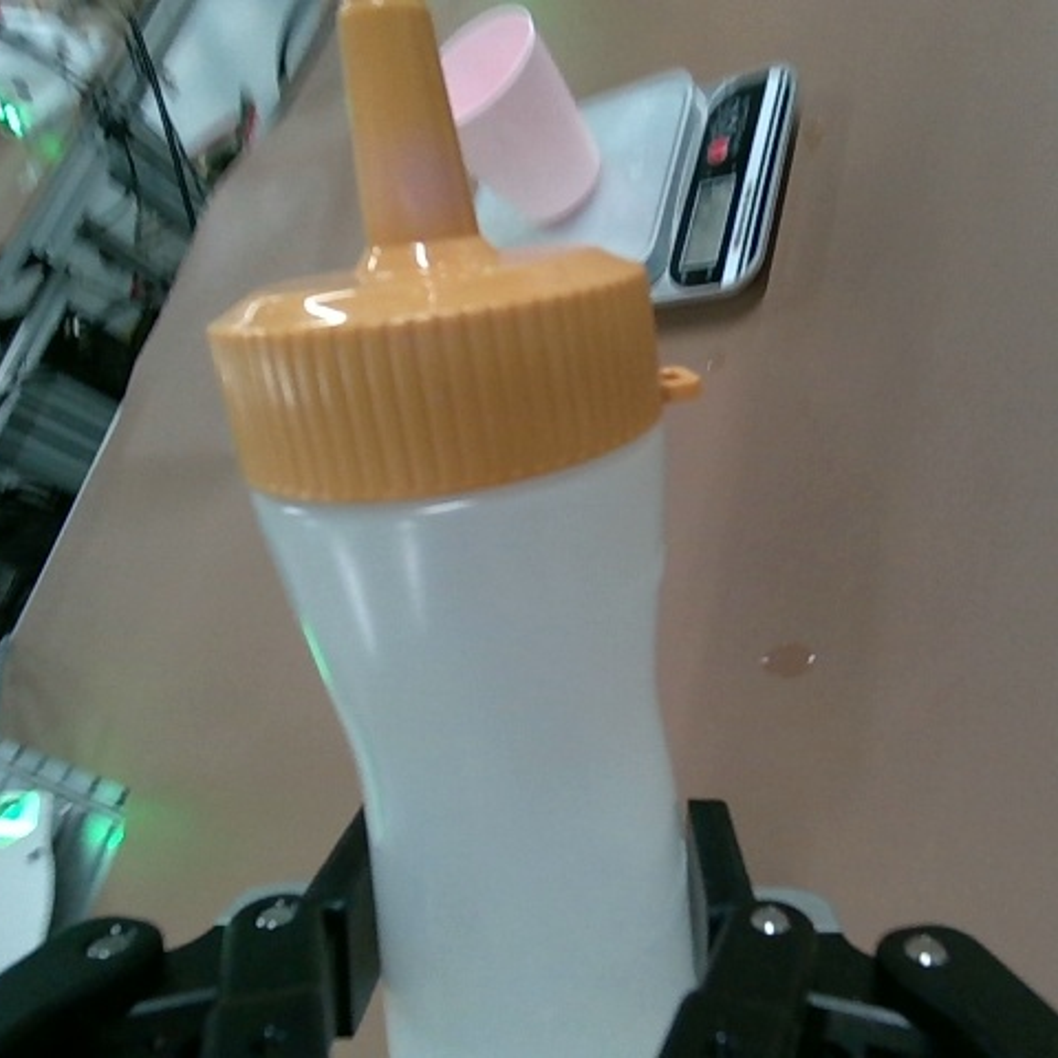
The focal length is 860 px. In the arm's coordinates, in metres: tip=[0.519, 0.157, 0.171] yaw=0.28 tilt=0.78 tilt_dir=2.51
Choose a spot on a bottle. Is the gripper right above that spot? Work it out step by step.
Bottle: pixel (441, 406)
Where the gripper would land: (837, 892)
Gap right in the picture ≈ 0.050 m (measured parallel to the ground, though from here the point appears left of the landing spot)
Gap up in the picture ≈ 0.027 m
Picture right, in the arm's axes = (cos(yaw), sin(yaw)) = (cos(0.28), sin(0.28)) = (0.961, 0.276)
Picture up, in the arm's axes = (-sin(yaw), cos(yaw)) = (-0.276, 0.961)
Move = gap right * picture right + gap up * picture up = 0.050 * (0.961, 0.276) + 0.027 * (-0.276, 0.961) = (0.041, 0.040) m
New position = tip + move = (0.519, 0.157) + (0.041, 0.040) = (0.560, 0.197) m
Length of the move = sqrt(0.041^2 + 0.040^2) = 0.057 m
Lined up (within 0.02 m)? 0.057 >= 0.02, so no
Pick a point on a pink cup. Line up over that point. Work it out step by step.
Pink cup: pixel (525, 137)
Where the gripper would land: (837, 892)
Gap right in the picture ≈ -0.081 m
Gap up in the picture ≈ 0.351 m
Picture right, in the arm's axes = (cos(yaw), sin(yaw)) = (cos(0.28), sin(0.28)) = (0.961, 0.276)
Picture up, in the arm's axes = (-sin(yaw), cos(yaw)) = (-0.276, 0.961)
Move = gap right * picture right + gap up * picture up = -0.081 * (0.961, 0.276) + 0.351 * (-0.276, 0.961) = (-0.175, 0.315) m
New position = tip + move = (0.519, 0.157) + (-0.175, 0.315) = (0.344, 0.472) m
Length of the move = sqrt((-0.175)^2 + 0.315^2) = 0.360 m
Lined up already (within 0.02 m)? 0.360 >= 0.02, so no
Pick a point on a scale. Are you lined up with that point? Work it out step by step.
Scale: pixel (682, 203)
Where the gripper would land: (837, 892)
Gap right in the picture ≈ -0.029 m
Gap up in the picture ≈ 0.338 m
Picture right, in the arm's axes = (cos(yaw), sin(yaw)) = (cos(0.28), sin(0.28)) = (0.961, 0.276)
Picture up, in the arm's axes = (-sin(yaw), cos(yaw)) = (-0.276, 0.961)
Move = gap right * picture right + gap up * picture up = -0.029 * (0.961, 0.276) + 0.338 * (-0.276, 0.961) = (-0.121, 0.317) m
New position = tip + move = (0.519, 0.157) + (-0.121, 0.317) = (0.398, 0.474) m
Length of the move = sqrt((-0.121)^2 + 0.317^2) = 0.339 m
Lined up (within 0.02 m)? 0.339 >= 0.02, so no
